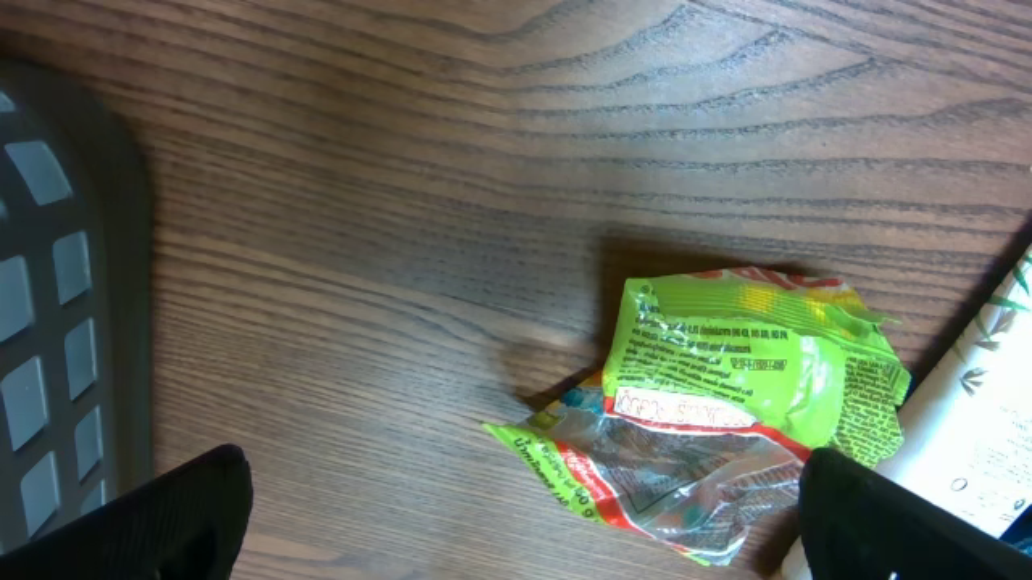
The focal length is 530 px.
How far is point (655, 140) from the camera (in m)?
0.185
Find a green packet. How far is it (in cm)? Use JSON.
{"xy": [750, 355], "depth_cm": 15.8}
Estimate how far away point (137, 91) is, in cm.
19.1
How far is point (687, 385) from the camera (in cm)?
16.6
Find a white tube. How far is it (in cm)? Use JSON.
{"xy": [961, 461], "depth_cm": 20.1}
